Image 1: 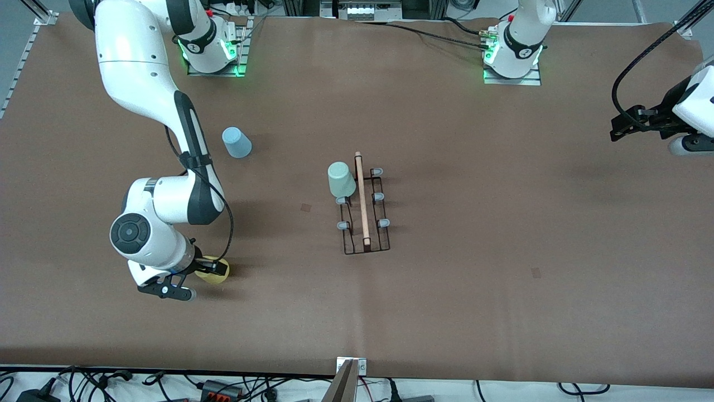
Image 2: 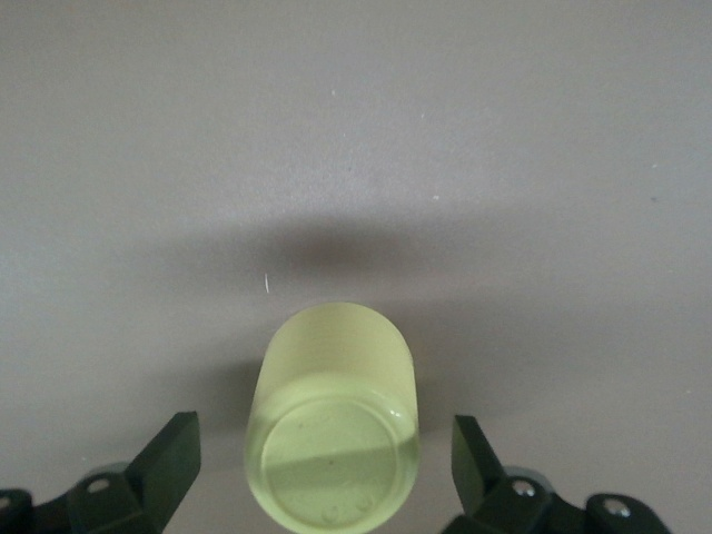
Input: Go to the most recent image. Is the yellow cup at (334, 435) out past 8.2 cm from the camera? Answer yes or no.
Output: yes
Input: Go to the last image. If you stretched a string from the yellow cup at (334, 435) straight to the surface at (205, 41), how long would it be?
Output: 18.6 cm
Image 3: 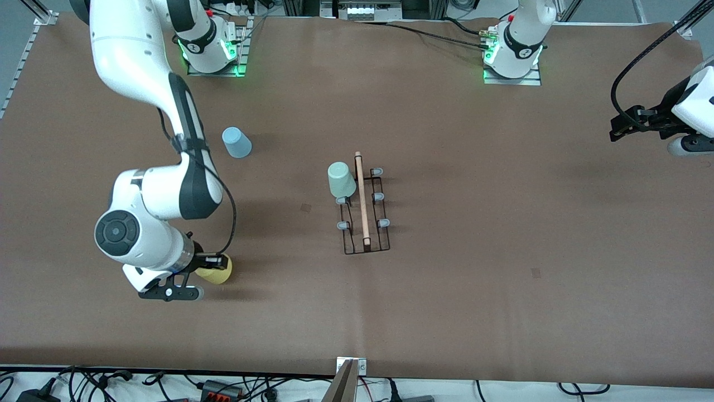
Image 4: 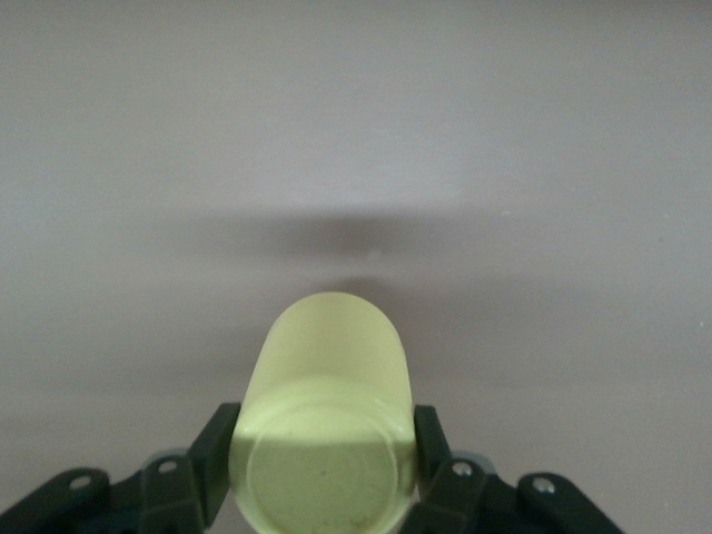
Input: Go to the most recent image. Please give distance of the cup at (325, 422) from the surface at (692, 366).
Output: 31.3 cm
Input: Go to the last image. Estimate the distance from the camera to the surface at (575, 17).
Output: 27.7 cm
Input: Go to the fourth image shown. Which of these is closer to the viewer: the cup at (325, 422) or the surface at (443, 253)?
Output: the cup at (325, 422)
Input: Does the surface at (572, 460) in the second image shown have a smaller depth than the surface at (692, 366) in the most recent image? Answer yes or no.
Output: yes
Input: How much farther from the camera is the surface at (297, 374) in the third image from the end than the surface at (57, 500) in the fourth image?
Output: 4.1 cm
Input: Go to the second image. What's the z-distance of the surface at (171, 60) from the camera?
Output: 20.3 cm
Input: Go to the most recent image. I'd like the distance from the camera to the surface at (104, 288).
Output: 30.1 cm
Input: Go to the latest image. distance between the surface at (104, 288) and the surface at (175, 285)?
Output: 5.1 cm
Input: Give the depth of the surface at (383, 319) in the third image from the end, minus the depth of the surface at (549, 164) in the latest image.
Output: -8.2 cm
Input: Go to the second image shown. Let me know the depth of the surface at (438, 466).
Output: 22.4 cm
